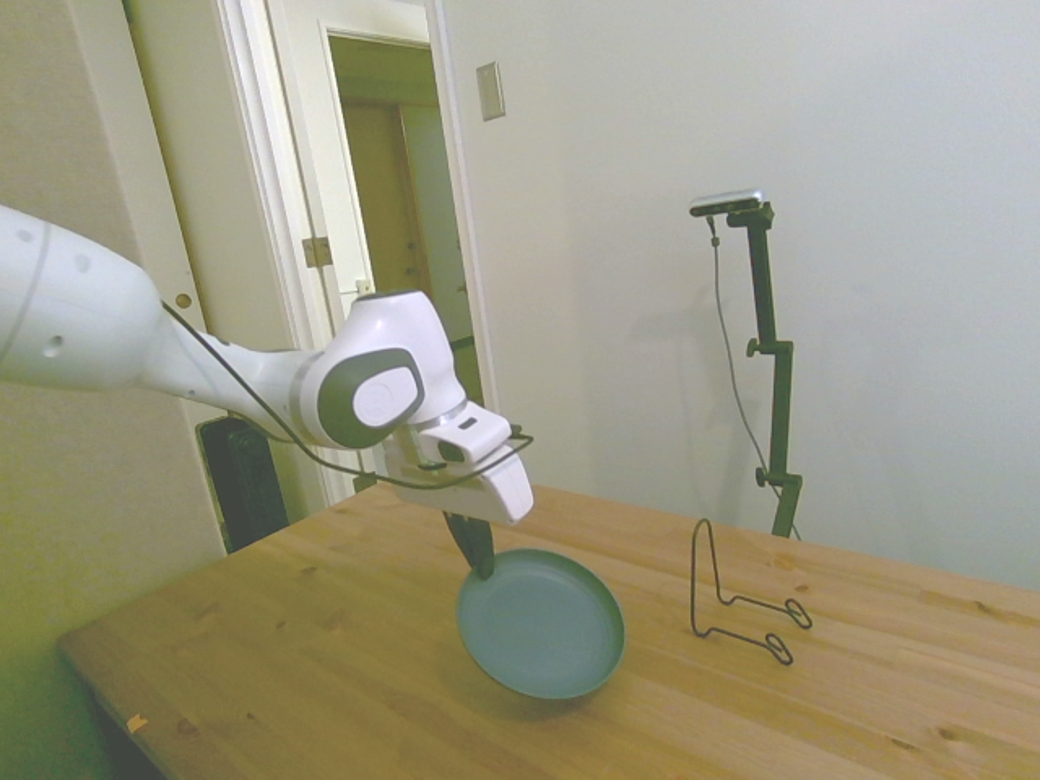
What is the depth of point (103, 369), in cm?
42.8
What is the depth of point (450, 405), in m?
0.659
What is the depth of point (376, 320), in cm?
61.0
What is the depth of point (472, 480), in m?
0.672
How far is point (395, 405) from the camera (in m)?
0.592
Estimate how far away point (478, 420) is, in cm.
66.8
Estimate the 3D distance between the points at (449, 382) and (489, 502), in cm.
13.2
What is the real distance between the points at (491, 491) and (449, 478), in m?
0.069
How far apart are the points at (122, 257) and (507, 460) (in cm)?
37.5
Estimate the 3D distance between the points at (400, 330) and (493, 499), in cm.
19.7
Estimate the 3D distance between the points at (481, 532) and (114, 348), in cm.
42.5
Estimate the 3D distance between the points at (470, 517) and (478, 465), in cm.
10.3
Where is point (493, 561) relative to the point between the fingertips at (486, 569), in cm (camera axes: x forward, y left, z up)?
-0.8, -0.8, 1.2
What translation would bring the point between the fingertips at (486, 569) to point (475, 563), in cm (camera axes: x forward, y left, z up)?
-1.2, 1.3, 1.1
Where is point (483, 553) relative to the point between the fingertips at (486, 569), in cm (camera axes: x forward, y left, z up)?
-2.5, 0.2, 2.6
